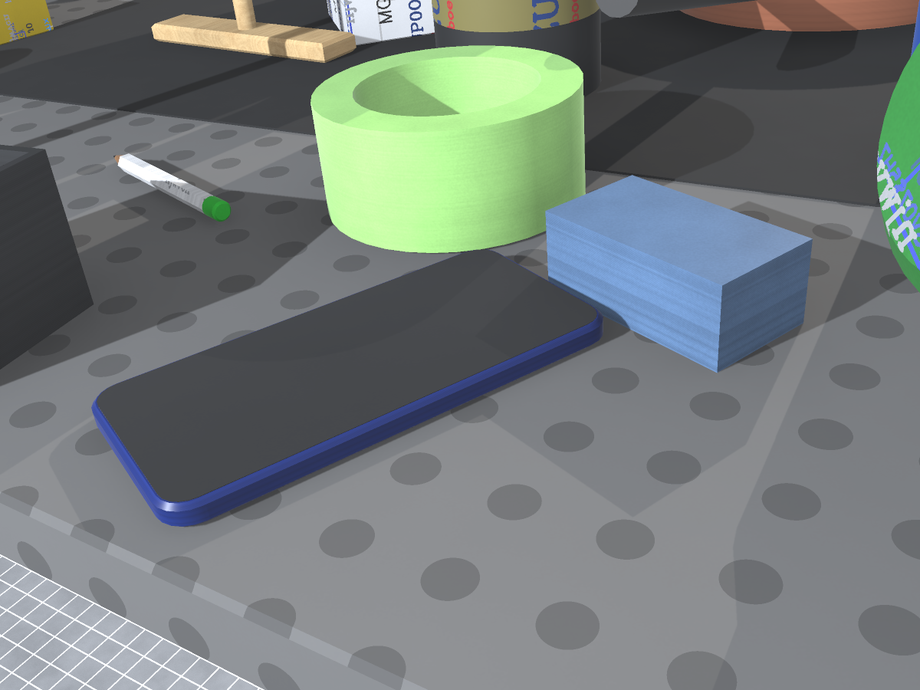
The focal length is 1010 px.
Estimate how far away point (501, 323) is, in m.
0.323
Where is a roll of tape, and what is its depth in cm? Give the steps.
Position in the image: (451, 157)
Edges: (320, 164), (583, 135)
Apparent size = √((583 - 320)² + (164 - 135)²) = 265 px
True size ≈ 10.4 cm
Distance = focal length · true size / apparent size = 1010 · 10.4 / 265 = 39.6 cm
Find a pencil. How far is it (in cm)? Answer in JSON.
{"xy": [175, 187], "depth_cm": 44.9}
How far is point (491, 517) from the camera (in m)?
0.257
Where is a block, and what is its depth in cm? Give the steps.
Position in the image: (680, 269)
Edges: (545, 228), (804, 319)
Apparent size = √((804 - 545)² + (319 - 228)²) = 275 px
True size ≈ 8.9 cm
Distance = focal length · true size / apparent size = 1010 · 8.9 / 275 = 32.7 cm
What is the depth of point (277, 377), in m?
0.306
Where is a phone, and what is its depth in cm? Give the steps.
Position in the image: (334, 382)
Edges: (123, 466), (573, 296)
Apparent size = √((573 - 123)² + (466 - 296)²) = 481 px
True size ≈ 15.0 cm
Distance = focal length · true size / apparent size = 1010 · 15.0 / 481 = 31.5 cm
